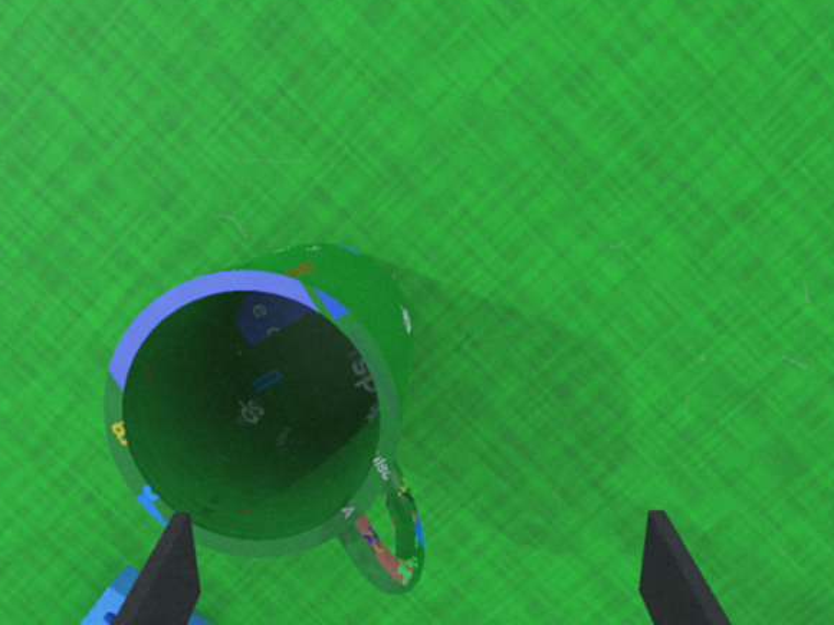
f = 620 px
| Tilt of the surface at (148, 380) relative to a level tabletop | 90 deg |
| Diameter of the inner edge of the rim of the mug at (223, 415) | 65mm |
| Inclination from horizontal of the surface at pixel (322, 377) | 0 deg |
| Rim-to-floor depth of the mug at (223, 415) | 84mm |
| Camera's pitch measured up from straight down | 11 deg |
